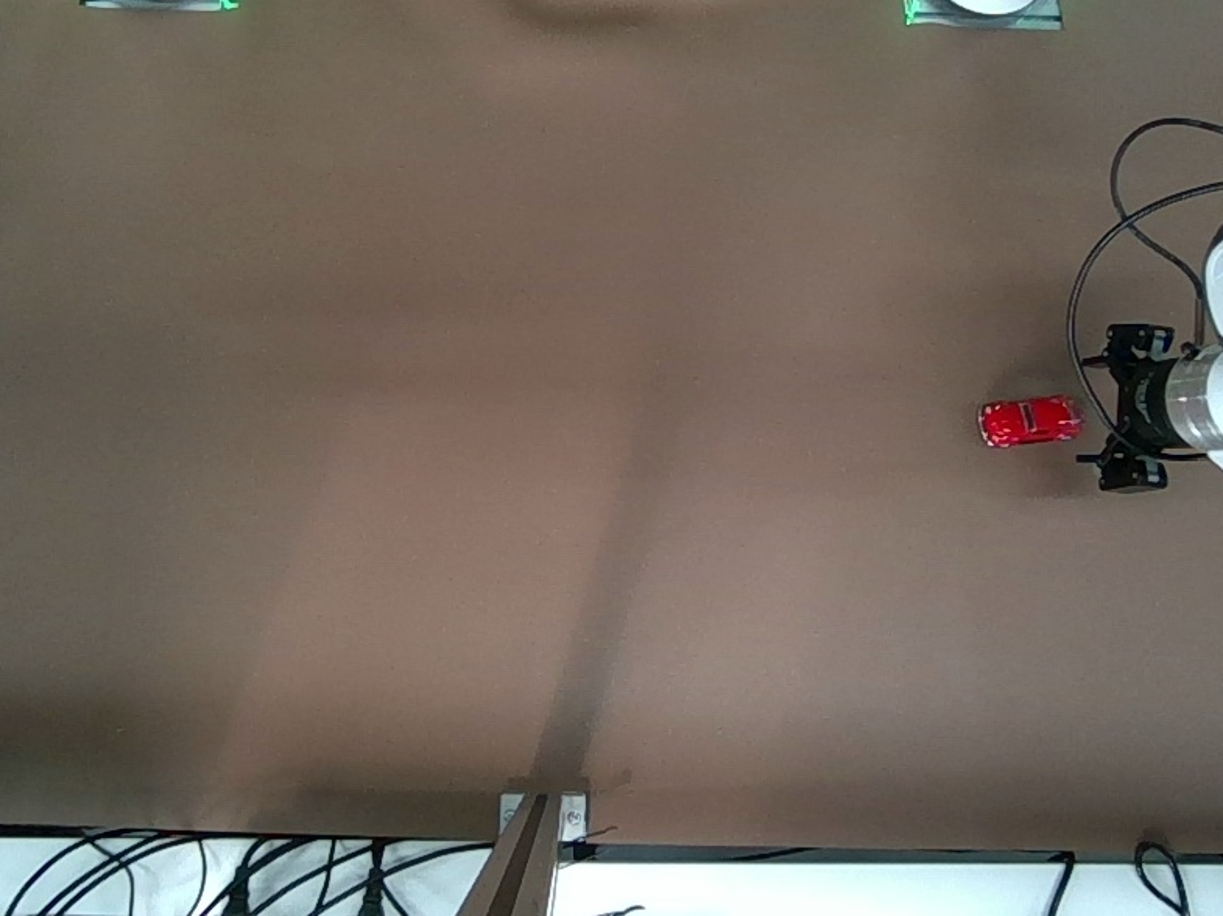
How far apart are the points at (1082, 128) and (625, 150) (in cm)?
53.9
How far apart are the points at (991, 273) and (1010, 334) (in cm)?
7.2
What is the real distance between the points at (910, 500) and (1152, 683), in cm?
28.4
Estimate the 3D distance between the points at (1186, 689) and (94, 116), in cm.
133.5
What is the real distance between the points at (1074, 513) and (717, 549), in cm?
37.2
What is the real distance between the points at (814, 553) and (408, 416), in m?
0.446
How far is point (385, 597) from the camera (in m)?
1.029
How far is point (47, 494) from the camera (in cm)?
105.7
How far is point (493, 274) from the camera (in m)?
1.143
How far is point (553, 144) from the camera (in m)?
1.191
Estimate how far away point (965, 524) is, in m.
1.049
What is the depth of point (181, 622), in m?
1.015
